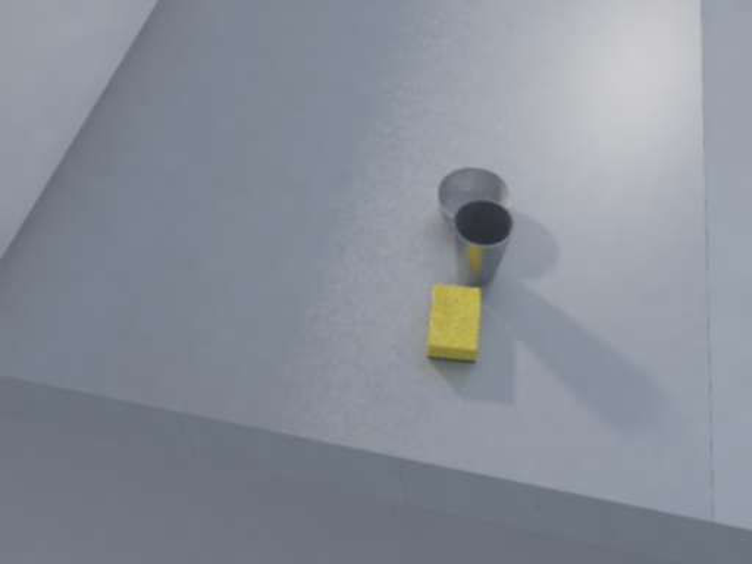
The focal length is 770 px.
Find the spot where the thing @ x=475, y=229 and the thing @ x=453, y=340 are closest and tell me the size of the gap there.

Approximately 2 cm.

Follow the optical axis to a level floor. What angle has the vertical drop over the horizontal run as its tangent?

Approximately 56°.

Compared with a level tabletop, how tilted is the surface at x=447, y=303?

Approximately 0°.

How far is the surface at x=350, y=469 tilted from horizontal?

Approximately 0°.

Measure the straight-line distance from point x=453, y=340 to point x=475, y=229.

Approximately 17 cm.

